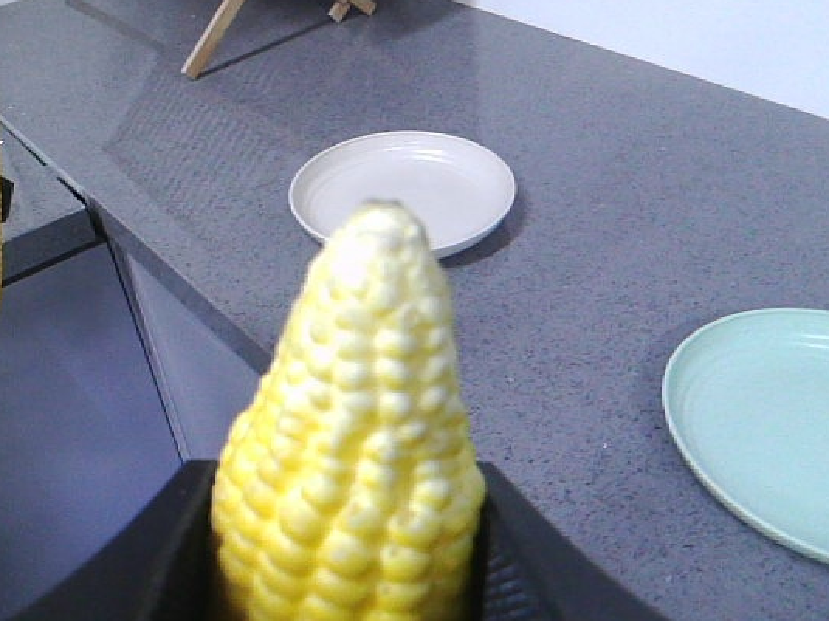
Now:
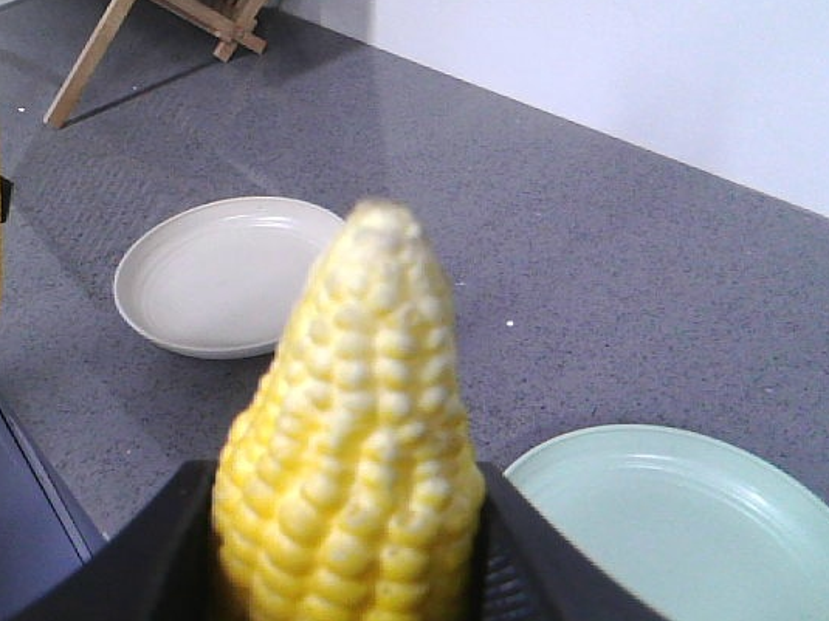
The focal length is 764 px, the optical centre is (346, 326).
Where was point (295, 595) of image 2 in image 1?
moved
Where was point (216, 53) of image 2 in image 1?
[330, 13]
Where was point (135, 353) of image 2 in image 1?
hidden
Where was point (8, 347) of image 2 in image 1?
[201, 260]
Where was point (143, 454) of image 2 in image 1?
hidden
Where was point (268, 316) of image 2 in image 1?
[432, 234]
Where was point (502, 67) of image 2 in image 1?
[609, 24]
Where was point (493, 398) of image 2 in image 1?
[650, 298]
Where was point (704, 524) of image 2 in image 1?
out of view
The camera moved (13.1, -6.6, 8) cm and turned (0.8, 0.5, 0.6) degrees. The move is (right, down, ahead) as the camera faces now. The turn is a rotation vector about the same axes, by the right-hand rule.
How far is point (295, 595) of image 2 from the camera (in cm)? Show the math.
Match in image 1: it moved, so can't triangulate
Depth ≈ 8.7 cm
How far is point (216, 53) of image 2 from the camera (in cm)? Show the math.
Match in image 1: (330, 13)
Lens distortion: small
Without the rotation = (330, 13) rotated by (-0.8, -0.5, -0.6) degrees = (320, 26)
Disparity in x = 320 − 216 = 104 px
Pixels from centre = 320 − 346 = -26 px
Depth = (focal length × move right − pixels from centre × move ahead) / disparity = (764 × 13.1 − (-26) × 8) / 104 = (10008.4 − (-208)) / 104 = 10216.4 / 104 = 98.2 cm
